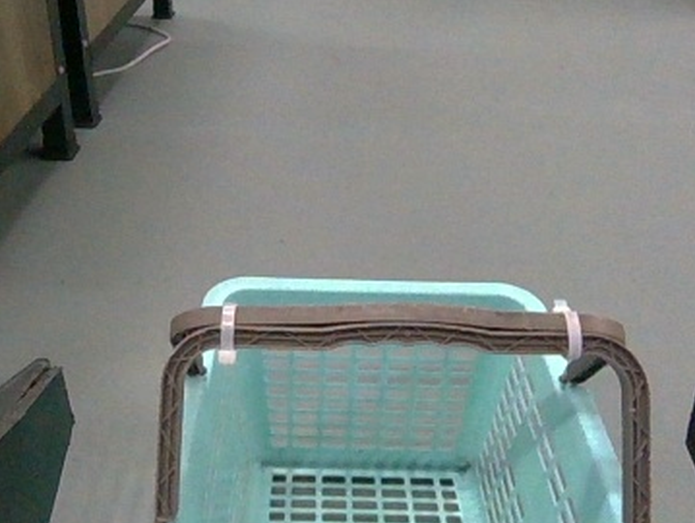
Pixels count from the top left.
| measured depth of the basket @ (541, 467) | 57.9 centimetres |
| the spot at (289, 508) range from camera | 70.0 centimetres |
| the spot at (171, 452) depth value | 42.5 centimetres |
| measured depth of the spot at (318, 438) | 72.8 centimetres |
| depth of the spot at (244, 328) | 42.0 centimetres |
